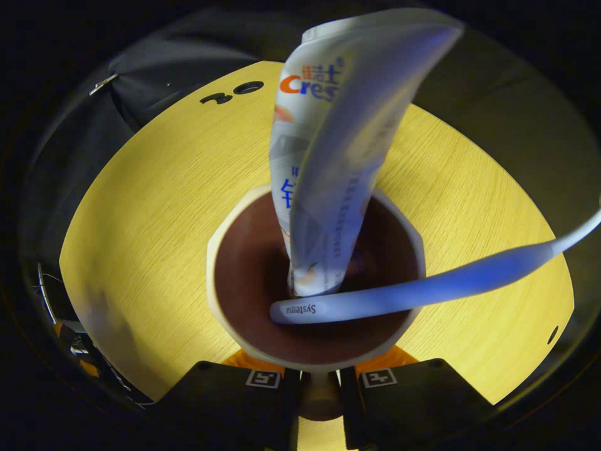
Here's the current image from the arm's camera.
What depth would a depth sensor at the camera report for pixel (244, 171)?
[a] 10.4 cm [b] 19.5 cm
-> b
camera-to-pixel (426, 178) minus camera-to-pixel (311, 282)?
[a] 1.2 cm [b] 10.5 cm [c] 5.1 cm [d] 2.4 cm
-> b
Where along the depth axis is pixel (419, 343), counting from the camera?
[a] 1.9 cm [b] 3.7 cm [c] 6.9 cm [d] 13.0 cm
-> d
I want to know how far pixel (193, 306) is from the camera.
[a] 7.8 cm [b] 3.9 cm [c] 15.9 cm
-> c
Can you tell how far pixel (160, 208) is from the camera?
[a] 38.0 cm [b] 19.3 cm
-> b
